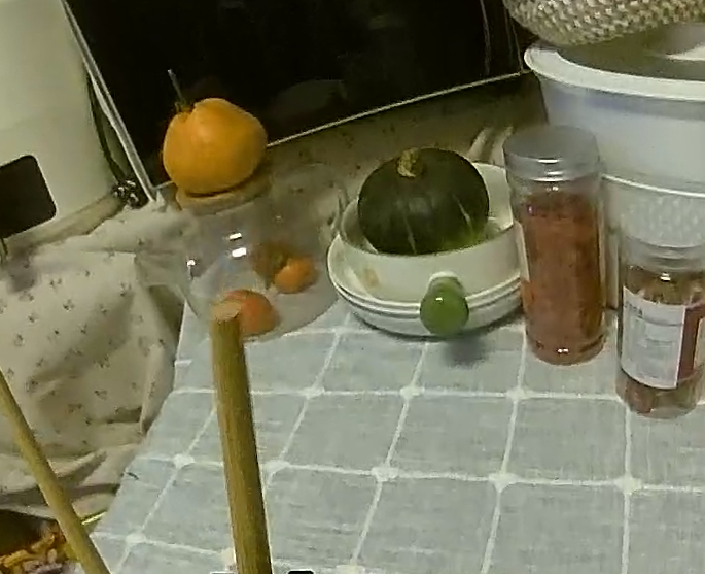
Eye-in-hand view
Between pixel column 507, row 447 and pixel column 109, row 240, which is at greater depth? Answer in a sentence.
Seen from the camera, of pixel column 507, row 447 and pixel column 109, row 240 the further one is pixel column 109, row 240.
Depth estimate for pixel column 452, row 86, please. Answer in a sentence.
The distance from the camera to pixel column 452, row 86 is 57.6 cm.
If I'm looking through this camera, how far away is pixel column 567, row 204? Answer in a sentence.
The distance from the camera to pixel column 567, row 204 is 35.5 cm.
What's the z-distance of pixel column 469, row 121 from the camera? Answer in a sentence.
Along the camera's viewing axis, pixel column 469, row 121 is 61.2 cm out.
